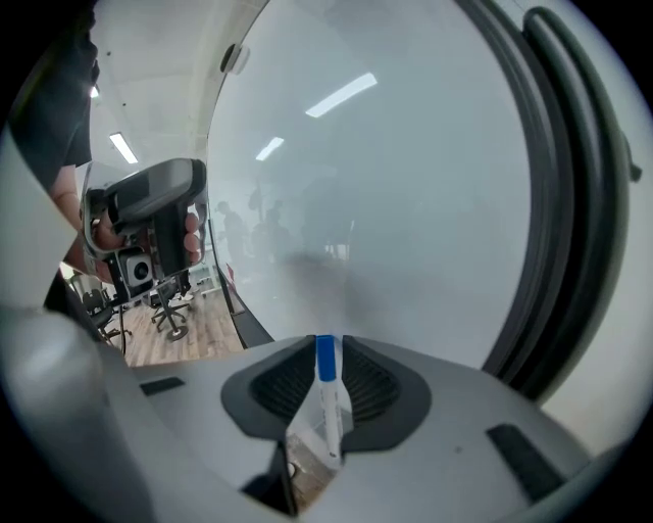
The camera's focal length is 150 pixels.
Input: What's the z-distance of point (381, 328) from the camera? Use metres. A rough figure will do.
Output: 0.10m.
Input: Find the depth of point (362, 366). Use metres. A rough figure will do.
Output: 0.07m.
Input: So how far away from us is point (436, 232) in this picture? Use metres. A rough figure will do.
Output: 0.07m.
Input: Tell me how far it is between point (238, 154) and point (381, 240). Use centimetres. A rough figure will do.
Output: 36cm.
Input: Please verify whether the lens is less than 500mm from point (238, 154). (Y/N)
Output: Y.
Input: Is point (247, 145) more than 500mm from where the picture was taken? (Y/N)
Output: N.
